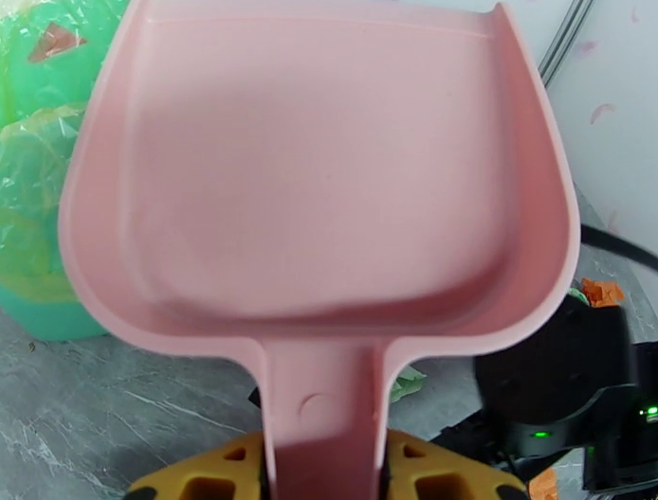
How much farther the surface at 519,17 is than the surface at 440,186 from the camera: 492mm.
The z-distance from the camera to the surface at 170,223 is 112mm.
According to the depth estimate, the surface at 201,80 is 121mm from the camera.
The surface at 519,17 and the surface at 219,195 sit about 780mm from each other.
